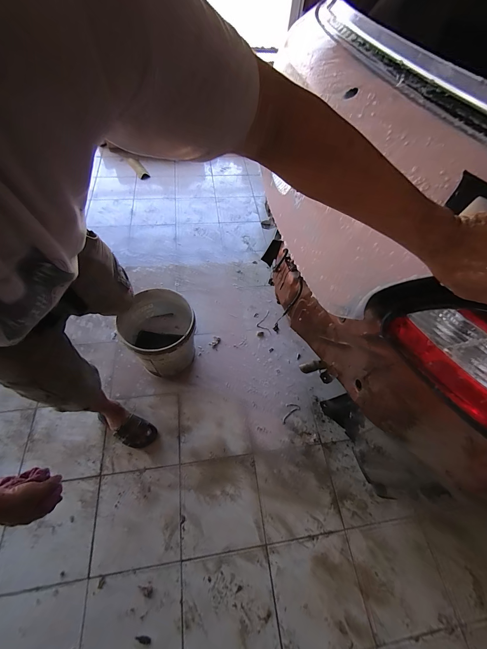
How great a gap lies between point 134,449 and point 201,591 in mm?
528

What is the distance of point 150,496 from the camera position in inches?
40.54

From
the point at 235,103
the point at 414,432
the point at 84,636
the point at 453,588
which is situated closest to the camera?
the point at 235,103

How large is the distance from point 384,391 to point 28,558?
1.285m

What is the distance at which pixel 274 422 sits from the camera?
1197mm

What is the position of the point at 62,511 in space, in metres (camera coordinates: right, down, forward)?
(-0.663, 0.684, 0.994)

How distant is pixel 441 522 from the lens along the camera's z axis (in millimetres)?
1029

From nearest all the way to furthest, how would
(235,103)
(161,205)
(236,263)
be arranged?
(235,103) → (236,263) → (161,205)

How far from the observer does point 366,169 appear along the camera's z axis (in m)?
0.301

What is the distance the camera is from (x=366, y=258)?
0.485 metres

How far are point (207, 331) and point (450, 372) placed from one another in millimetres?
1113

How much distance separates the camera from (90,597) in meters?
0.867

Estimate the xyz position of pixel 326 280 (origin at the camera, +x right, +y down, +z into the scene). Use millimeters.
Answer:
(178, -95, 587)

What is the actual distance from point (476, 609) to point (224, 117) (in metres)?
1.541

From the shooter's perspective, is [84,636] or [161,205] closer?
[84,636]

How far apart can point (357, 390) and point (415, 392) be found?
265 millimetres

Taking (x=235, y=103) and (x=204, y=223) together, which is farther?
(x=204, y=223)

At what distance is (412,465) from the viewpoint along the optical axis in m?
0.700

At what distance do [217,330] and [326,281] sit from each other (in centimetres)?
91.3

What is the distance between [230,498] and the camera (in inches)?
40.61

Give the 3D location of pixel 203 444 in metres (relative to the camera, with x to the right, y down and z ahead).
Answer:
(-0.165, 0.498, 1.129)

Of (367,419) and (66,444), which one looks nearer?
(367,419)

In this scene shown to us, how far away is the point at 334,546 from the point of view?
981mm
